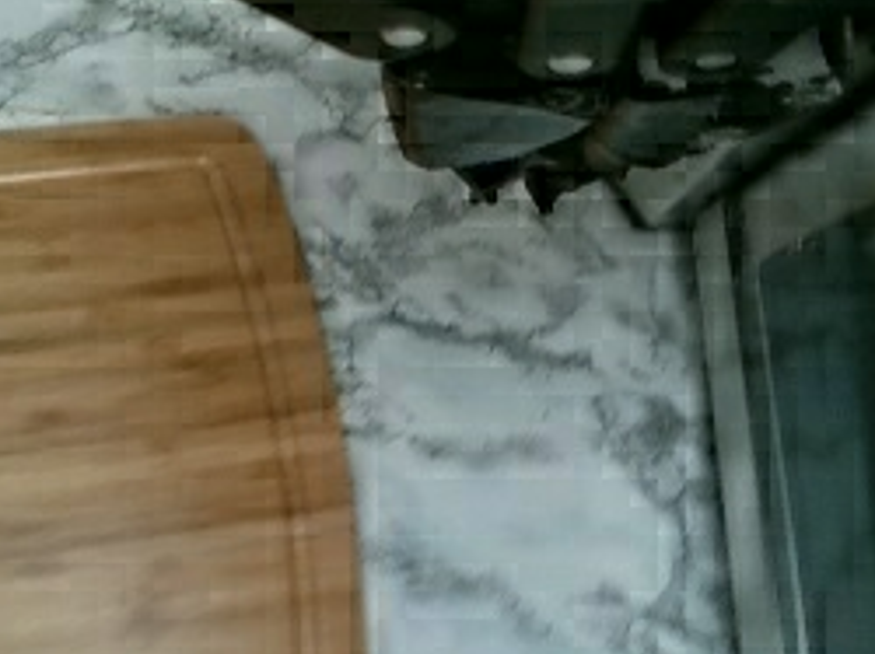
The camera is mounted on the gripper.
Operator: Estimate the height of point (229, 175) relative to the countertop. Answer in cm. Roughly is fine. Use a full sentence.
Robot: Measured up from the countertop, point (229, 175) is at 2 cm.
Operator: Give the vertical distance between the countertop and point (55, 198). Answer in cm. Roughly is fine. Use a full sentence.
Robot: Point (55, 198) is 2 cm above the countertop.
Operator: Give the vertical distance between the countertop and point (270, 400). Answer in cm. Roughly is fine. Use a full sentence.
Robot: Point (270, 400) is 2 cm above the countertop.
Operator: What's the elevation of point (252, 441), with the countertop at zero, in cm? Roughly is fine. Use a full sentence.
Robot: Point (252, 441) is 2 cm above the countertop.
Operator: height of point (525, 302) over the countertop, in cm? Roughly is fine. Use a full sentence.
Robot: Measured up from the countertop, point (525, 302) is at 0 cm.
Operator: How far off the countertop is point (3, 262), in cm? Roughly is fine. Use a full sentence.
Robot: Measured up from the countertop, point (3, 262) is at 2 cm.
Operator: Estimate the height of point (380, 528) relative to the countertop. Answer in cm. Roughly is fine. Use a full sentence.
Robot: Relative to the countertop, the height of point (380, 528) is 0 cm.
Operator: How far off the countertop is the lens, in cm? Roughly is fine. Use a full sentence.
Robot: The camera is 41 cm above the countertop.
